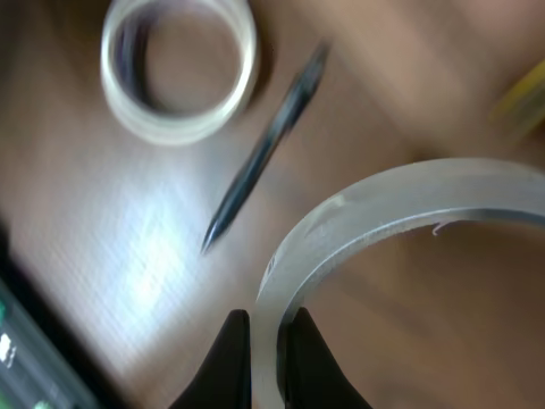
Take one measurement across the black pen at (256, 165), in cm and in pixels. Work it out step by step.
Physical size ≈ 14.9 cm
Edges: (203, 253), (328, 48)
Apparent size = sqrt((328 - 203)^2 + (253 - 48)^2) = 240 px
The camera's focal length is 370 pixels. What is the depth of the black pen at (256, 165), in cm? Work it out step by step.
Distance from the camera = focal length * physical size / apparent size = 370 * 14.9 / 240 = 23.0 cm
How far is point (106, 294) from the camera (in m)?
0.257
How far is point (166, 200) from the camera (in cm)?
24.3
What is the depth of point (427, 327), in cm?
23.4
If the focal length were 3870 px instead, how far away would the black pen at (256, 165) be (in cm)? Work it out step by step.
Distance from the camera = focal length * physical size / apparent size = 3870 * 14.9 / 240 = 240.3 cm
